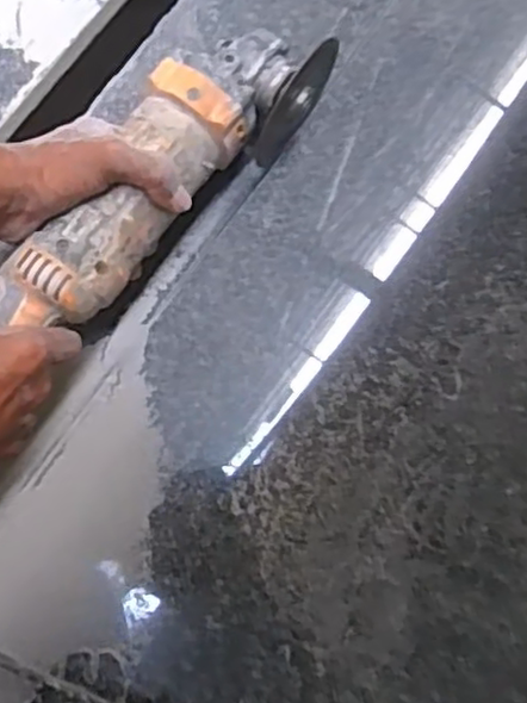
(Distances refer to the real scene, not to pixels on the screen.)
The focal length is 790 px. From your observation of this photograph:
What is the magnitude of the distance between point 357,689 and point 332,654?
1.07 inches

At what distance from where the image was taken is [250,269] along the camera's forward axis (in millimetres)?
579

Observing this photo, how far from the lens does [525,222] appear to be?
58.5 centimetres

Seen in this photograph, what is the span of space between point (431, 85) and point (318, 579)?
37.4 centimetres

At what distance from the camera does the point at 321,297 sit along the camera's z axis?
1.886ft

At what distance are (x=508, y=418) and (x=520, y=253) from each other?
0.123 meters

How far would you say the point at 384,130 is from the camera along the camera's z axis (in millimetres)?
599

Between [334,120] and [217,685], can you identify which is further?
[334,120]

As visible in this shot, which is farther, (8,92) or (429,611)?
(8,92)

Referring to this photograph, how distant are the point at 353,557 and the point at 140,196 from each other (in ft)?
0.918

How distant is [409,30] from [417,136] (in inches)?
3.50

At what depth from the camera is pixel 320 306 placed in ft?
1.882

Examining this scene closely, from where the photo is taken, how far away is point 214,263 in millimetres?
578

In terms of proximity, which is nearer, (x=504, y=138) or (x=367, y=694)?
(x=367, y=694)

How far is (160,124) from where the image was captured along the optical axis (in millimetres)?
507

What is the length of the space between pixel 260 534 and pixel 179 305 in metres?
0.171

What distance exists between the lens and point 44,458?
556 millimetres

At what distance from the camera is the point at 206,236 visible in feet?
1.908

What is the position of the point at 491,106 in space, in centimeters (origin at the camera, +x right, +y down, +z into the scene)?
(17.3, -18.5, 59.4)

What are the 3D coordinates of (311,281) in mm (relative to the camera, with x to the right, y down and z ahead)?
(35, -51, 577)

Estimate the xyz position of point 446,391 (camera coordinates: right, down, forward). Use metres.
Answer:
(0.130, 0.028, 0.565)
